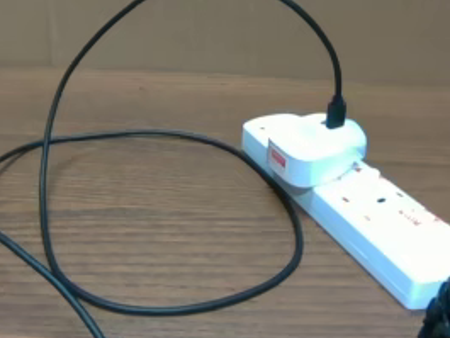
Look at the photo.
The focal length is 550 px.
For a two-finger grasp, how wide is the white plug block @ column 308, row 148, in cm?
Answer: 5.5 cm
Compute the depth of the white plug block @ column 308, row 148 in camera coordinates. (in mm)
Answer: 388 mm
